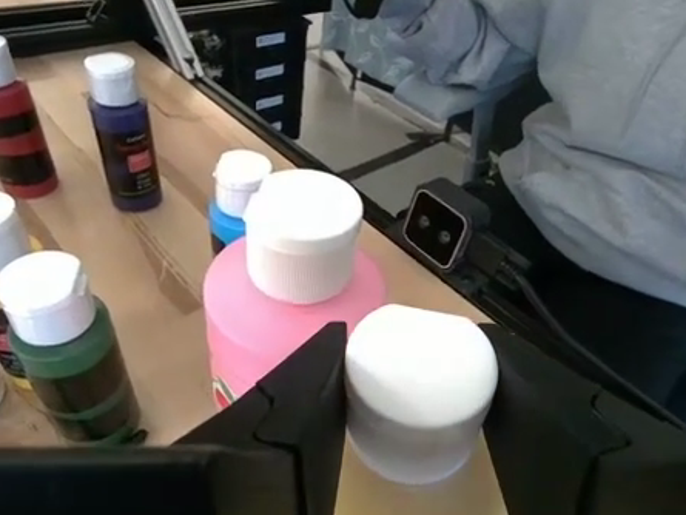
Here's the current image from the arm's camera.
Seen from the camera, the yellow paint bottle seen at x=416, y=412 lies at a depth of 0.080m.
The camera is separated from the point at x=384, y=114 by 2.152m.
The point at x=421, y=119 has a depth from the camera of 2.134m.
